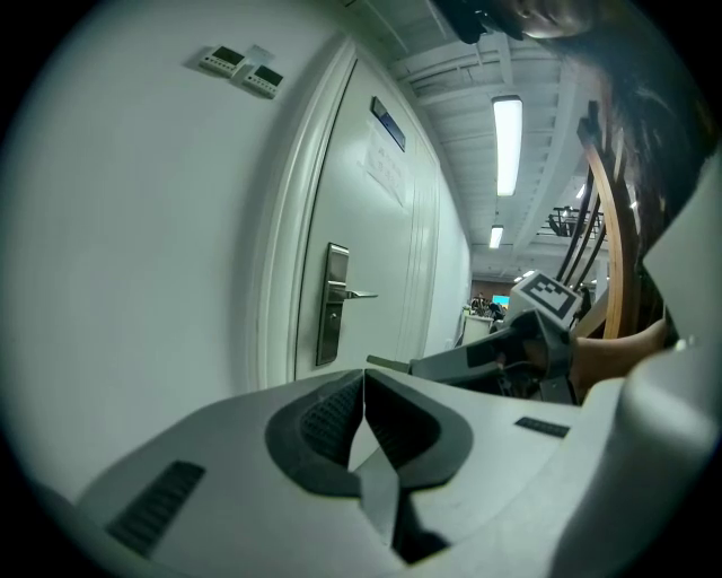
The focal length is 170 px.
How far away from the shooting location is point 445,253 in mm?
1509

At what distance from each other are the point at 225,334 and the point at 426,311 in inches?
43.23

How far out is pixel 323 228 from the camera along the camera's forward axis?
1.326 feet

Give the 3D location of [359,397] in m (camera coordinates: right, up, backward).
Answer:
(-0.002, -0.068, -0.095)

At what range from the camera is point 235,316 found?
26.4 centimetres

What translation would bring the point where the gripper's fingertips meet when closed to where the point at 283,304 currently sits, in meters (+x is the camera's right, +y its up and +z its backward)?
(-0.169, 0.021, -0.221)

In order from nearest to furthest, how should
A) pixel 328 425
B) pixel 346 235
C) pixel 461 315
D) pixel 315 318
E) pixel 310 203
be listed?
pixel 328 425 < pixel 310 203 < pixel 315 318 < pixel 346 235 < pixel 461 315

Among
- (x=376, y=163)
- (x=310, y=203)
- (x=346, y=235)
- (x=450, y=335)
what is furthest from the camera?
(x=450, y=335)

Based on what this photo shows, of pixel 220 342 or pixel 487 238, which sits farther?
pixel 487 238

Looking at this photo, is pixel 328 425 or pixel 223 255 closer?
pixel 328 425

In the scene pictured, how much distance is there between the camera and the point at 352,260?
0.501 metres

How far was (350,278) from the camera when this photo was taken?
1.647 ft

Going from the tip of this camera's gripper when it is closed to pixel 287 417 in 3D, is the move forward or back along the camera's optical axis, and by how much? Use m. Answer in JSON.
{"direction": "back", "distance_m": 0.055}

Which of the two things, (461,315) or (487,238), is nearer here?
(461,315)

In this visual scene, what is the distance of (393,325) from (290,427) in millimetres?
737

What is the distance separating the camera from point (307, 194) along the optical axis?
357mm

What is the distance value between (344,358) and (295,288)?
0.936ft

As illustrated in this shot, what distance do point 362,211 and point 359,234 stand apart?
7.6 cm

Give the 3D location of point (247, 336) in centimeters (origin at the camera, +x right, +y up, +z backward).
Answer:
(-21.5, -9.2, -27.9)

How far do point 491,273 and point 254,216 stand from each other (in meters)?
5.439

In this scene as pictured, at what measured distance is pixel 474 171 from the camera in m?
1.604

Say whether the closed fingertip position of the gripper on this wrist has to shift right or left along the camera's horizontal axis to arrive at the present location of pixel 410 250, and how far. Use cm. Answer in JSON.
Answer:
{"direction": "right", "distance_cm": 23.1}

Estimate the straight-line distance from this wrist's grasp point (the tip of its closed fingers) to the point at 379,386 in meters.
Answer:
0.022

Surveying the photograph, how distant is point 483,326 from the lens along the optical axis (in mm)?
2617

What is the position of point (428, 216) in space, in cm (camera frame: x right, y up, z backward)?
(42.0, 46.0, -99.7)

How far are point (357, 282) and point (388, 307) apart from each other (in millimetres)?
241

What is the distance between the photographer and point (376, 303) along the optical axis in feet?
2.059
